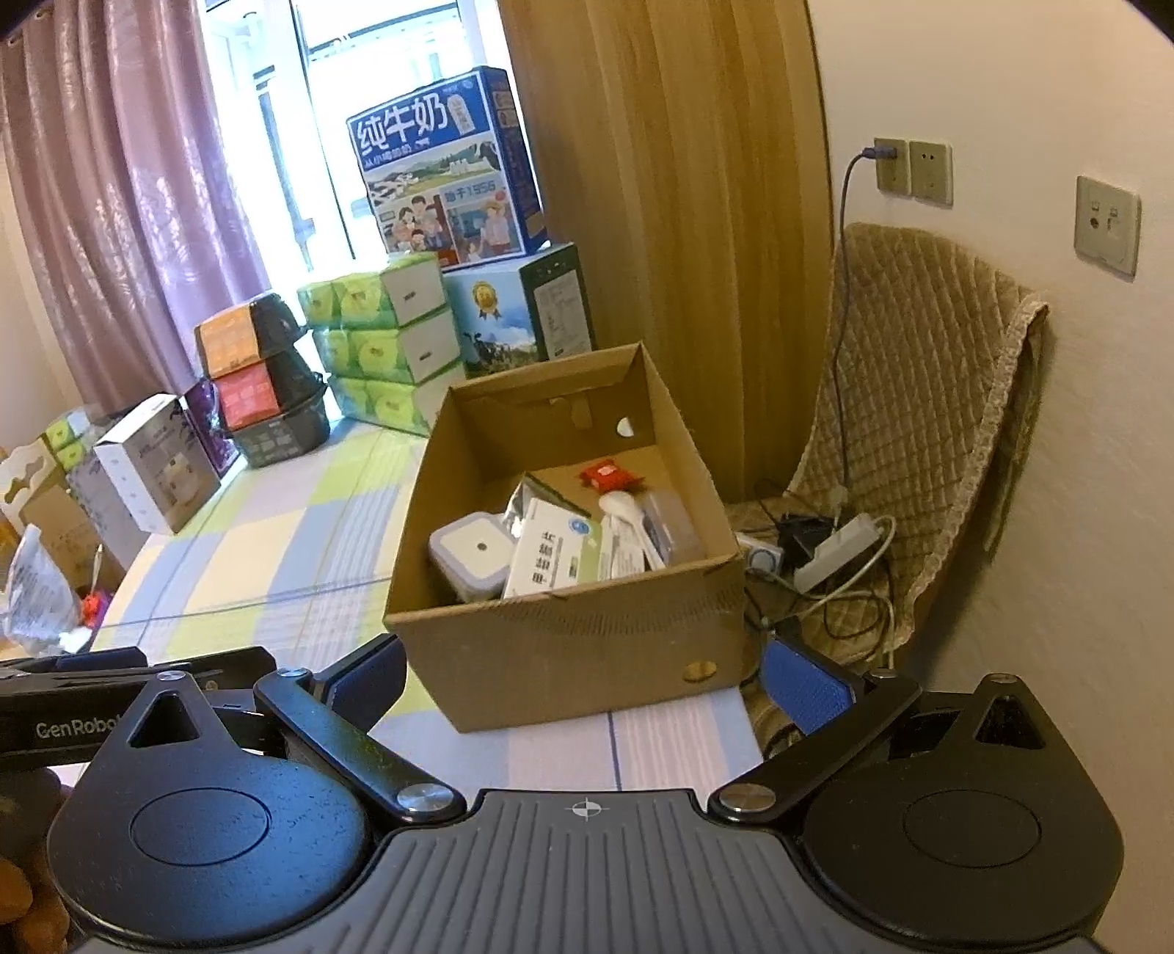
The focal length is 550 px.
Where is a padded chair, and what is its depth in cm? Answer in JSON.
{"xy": [925, 412], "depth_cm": 62.8}
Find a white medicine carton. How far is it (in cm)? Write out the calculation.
Location: (551, 562)
Edges: (517, 546), (598, 569)
Apparent size = sqrt((598 - 517)^2 + (569 - 546)^2) = 84 px
Physical size ≈ 6.1 cm
Distance = focal length * physical size / apparent size = 550 * 6.1 / 84 = 39.9 cm
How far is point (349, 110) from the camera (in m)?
1.362
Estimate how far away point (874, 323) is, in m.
0.708
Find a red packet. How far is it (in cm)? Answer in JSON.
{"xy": [610, 475], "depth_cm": 55.5}
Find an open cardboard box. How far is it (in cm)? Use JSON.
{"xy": [573, 654], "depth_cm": 32.7}
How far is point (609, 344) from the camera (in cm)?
89.5
